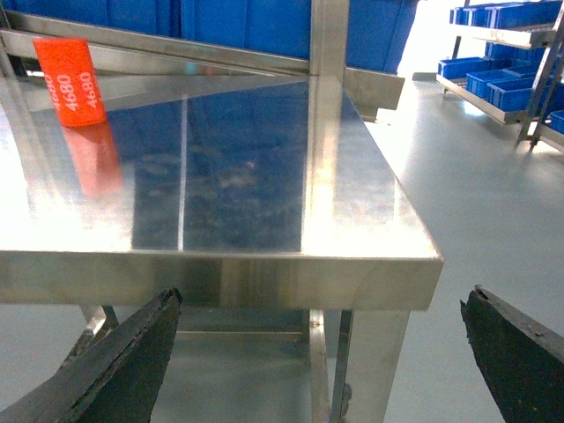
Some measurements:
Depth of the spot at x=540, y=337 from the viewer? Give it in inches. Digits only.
3.0
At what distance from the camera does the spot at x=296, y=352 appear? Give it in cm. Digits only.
108.0
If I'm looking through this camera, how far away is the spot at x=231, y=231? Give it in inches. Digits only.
8.7
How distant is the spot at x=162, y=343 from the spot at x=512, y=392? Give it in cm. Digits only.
8.4
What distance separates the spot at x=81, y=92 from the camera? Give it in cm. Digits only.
36.6
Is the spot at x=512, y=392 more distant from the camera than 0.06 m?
yes
